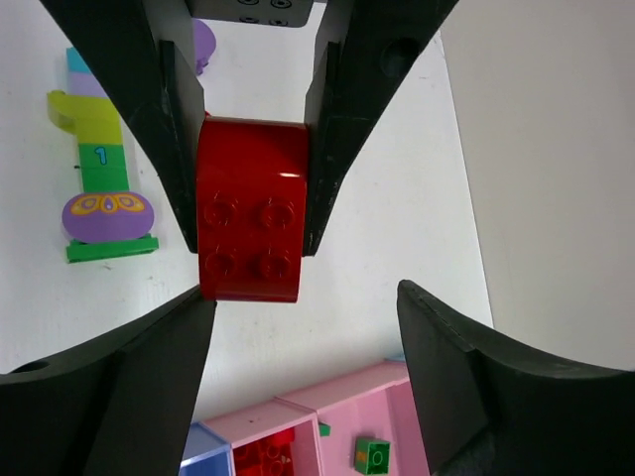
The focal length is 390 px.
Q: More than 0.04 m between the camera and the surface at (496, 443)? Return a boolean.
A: True
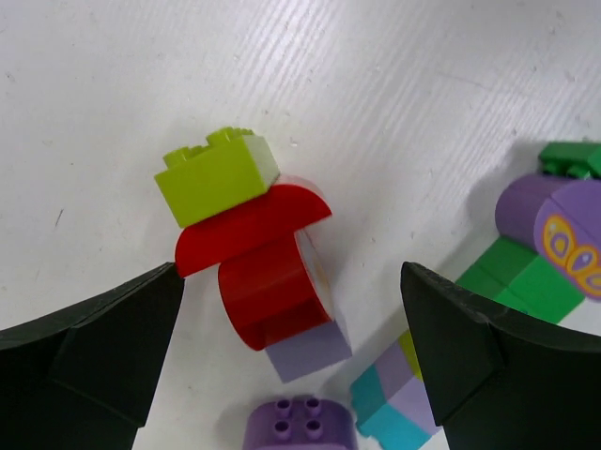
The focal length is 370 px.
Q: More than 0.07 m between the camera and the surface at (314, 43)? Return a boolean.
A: True
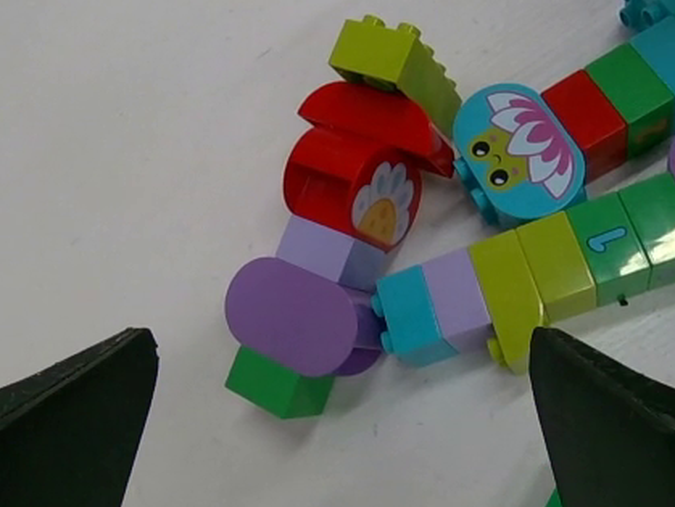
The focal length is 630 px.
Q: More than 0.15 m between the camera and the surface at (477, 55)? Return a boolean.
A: True
